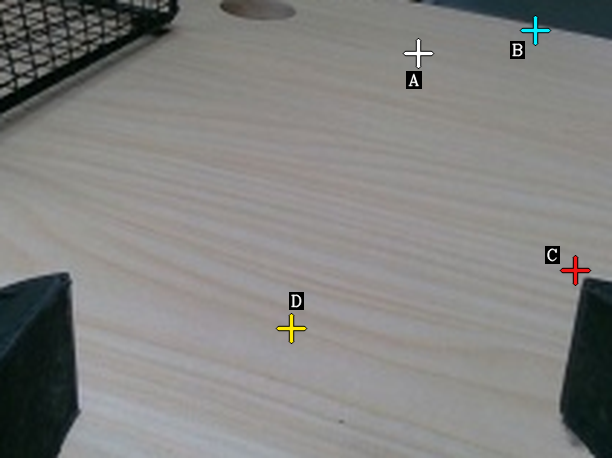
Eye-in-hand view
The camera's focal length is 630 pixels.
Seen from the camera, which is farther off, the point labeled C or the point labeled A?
point labeled A
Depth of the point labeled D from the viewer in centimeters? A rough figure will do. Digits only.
18
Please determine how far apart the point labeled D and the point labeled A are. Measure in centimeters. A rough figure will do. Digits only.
24
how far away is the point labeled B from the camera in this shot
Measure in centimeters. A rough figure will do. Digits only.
43
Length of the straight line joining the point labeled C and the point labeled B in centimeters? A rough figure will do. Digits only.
26
